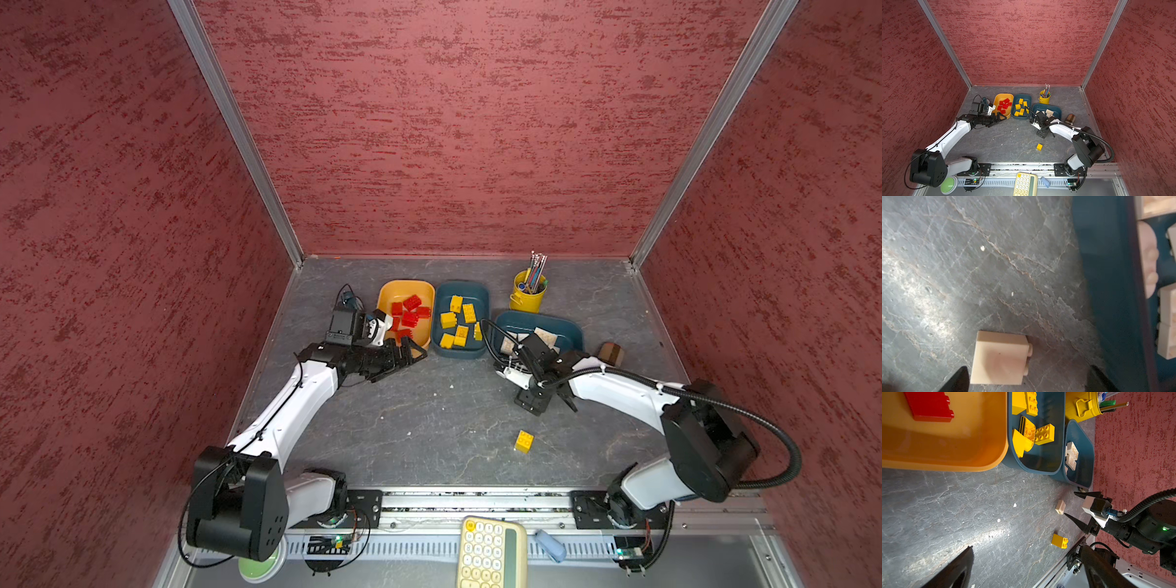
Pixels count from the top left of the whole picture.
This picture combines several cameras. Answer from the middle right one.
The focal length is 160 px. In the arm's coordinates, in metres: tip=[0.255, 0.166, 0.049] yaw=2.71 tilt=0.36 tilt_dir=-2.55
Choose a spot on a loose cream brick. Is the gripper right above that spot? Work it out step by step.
Loose cream brick: pixel (1000, 358)
Where the gripper would land: (1016, 352)
Offset right in the picture ≈ -0.012 m
Offset up in the picture ≈ -0.002 m
Picture right, in the arm's axes = (cos(yaw), sin(yaw)) = (cos(2.71), sin(2.71)) = (-0.908, 0.418)
Picture up, in the arm's axes = (-sin(yaw), cos(yaw)) = (-0.418, -0.908)
Move = offset right * picture right + offset up * picture up = -0.012 * (-0.908, 0.418) + (-0.002) * (-0.418, -0.908) = (0.012, -0.003) m
Target = tip + move = (0.255, 0.166) + (0.012, -0.003) = (0.267, 0.163) m
Distance to move = sqrt(0.012^2 + (-0.003)^2) = 0.012 m
Lined up (within 0.02 m)? 0.012 < 0.02, so yes
